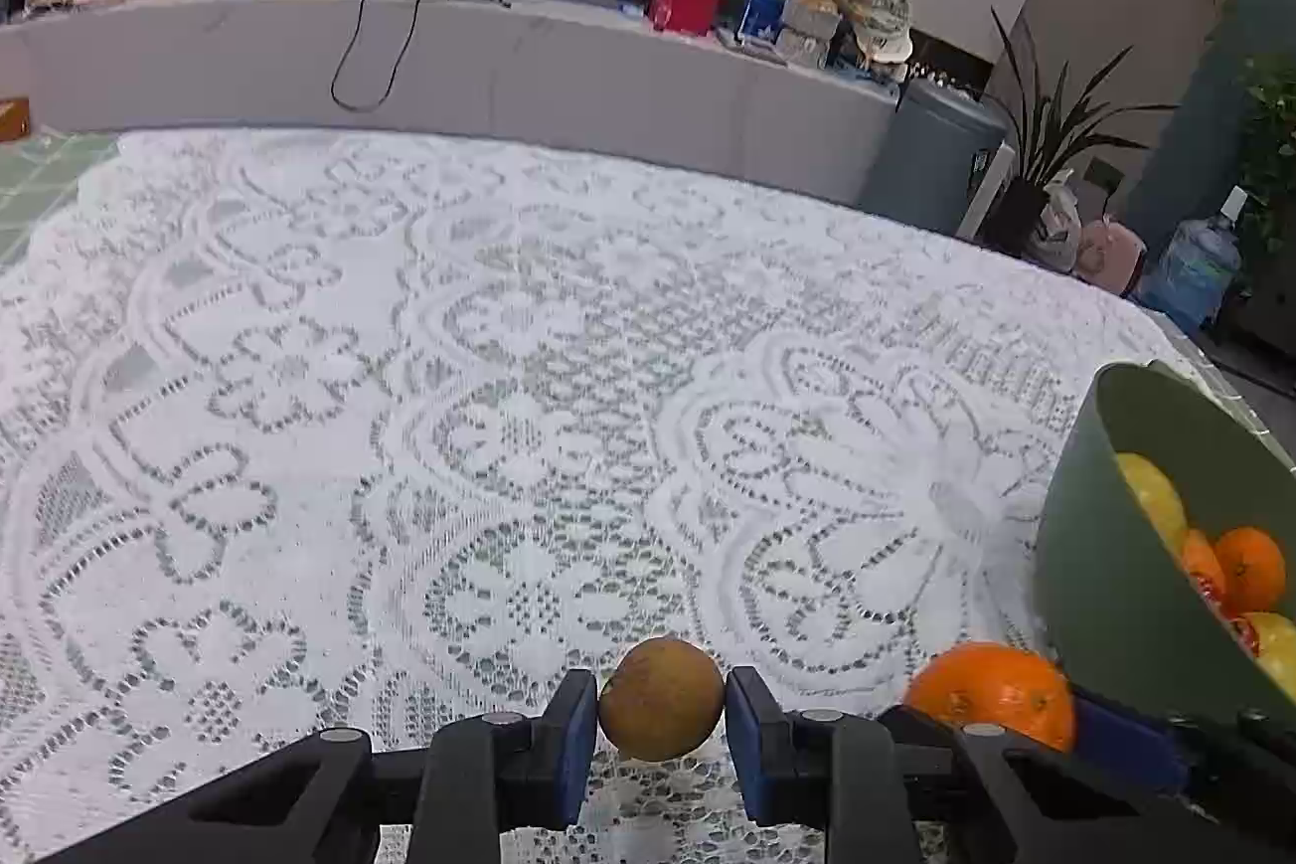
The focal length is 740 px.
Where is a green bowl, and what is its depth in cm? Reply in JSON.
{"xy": [1131, 628], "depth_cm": 19.7}
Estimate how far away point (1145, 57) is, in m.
1.633
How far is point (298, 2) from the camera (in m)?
1.110
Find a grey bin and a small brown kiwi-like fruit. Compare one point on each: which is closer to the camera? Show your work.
Grey bin: at (938, 148), depth ≈ 140.9 cm
Small brown kiwi-like fruit: at (662, 700), depth ≈ 14.3 cm
Comparison: 14.3 < 140.9
Closer to the camera: small brown kiwi-like fruit
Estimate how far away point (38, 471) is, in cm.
18.3
